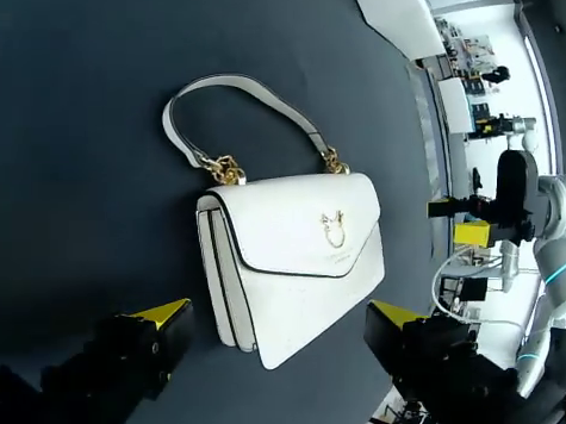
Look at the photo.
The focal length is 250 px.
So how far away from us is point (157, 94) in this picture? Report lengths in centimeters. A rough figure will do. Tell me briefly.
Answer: From the lens, point (157, 94) is about 17cm away.
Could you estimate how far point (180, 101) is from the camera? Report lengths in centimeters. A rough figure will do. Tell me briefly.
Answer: The range from the camera to point (180, 101) is 18cm.
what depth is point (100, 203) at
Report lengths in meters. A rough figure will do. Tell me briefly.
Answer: The depth of point (100, 203) is 0.14m.
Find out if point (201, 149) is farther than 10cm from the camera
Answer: Yep.
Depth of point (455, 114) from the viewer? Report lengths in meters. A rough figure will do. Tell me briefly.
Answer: Relative to the camera, point (455, 114) sits at a depth of 1.18m.
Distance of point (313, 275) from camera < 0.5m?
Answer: Yep.
